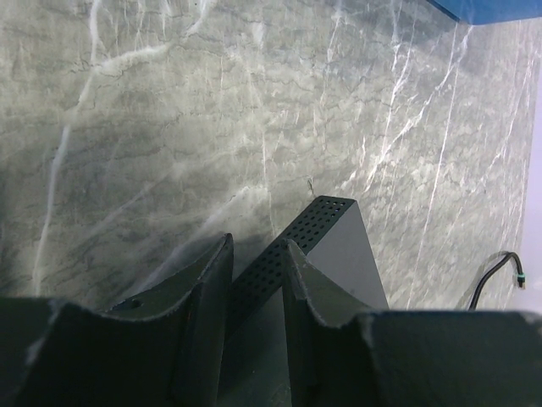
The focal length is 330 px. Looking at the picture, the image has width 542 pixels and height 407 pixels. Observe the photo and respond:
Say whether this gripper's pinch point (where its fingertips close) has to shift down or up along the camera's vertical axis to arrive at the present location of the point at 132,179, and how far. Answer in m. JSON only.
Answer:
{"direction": "up", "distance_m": 0.027}

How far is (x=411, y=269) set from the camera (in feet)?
0.96

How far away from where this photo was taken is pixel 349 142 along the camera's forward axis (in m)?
0.21

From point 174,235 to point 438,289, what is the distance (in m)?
0.31

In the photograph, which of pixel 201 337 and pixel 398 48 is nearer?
pixel 201 337

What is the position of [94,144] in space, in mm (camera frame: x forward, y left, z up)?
(112, 60, 21)

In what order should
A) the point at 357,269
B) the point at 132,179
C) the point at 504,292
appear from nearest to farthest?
the point at 132,179 → the point at 357,269 → the point at 504,292

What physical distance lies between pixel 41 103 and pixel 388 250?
0.780 ft

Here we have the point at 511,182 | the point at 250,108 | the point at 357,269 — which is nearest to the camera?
the point at 250,108

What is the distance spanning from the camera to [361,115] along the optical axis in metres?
0.22

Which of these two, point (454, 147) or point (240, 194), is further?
point (454, 147)

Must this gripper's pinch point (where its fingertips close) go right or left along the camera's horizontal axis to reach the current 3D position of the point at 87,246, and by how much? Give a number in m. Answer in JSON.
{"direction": "left", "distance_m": 0.057}

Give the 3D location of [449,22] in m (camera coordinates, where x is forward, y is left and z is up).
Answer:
(0.293, -0.161, 0.164)

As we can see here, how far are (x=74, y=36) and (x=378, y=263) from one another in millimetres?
228

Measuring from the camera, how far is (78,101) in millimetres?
108

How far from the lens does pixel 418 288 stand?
12.18 inches

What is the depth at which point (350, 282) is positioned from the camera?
18.6 cm

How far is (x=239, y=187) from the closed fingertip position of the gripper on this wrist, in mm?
28

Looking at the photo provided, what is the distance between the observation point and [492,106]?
0.41m

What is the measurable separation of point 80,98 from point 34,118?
1.5cm

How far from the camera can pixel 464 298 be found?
1.345 ft

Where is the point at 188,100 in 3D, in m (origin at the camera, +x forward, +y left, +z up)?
(0.134, 0.033, 0.043)

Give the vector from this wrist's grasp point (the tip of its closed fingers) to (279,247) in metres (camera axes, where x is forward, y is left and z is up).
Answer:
(0.018, -0.011, -0.003)

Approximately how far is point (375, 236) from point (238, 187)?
0.13 m

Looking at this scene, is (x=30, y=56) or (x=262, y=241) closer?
(x=30, y=56)

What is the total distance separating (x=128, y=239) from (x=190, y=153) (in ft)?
0.14

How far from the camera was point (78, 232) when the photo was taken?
4.40 inches
